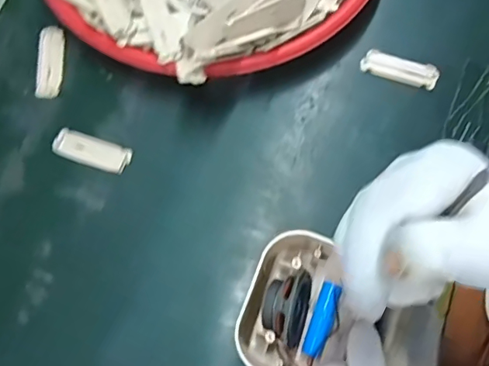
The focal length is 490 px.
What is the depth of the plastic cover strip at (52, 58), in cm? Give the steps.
Opposite edges: (53, 26), (47, 99)
Actual size ≈ 6.0 cm
Size in pixels = √((53 - 47)² + (99 - 26)²) = 73 px
Depth = focal length · actual size / size in pixels = 490 · 6.0 / 73 = 40.3 cm
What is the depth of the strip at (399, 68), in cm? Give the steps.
Opposite edges: (361, 60), (438, 80)
Actual size ≈ 6.4 cm
Size in pixels = √((438 - 361)² + (80 - 60)²) = 80 px
Depth = focal length · actual size / size in pixels = 490 · 6.4 / 80 = 39.2 cm
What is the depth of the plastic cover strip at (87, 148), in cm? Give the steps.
Opposite edges: (53, 139), (129, 164)
Actual size ≈ 6.1 cm
Size in pixels = √((129 - 53)² + (164 - 139)²) = 80 px
Depth = focal length · actual size / size in pixels = 490 · 6.1 / 80 = 37.4 cm
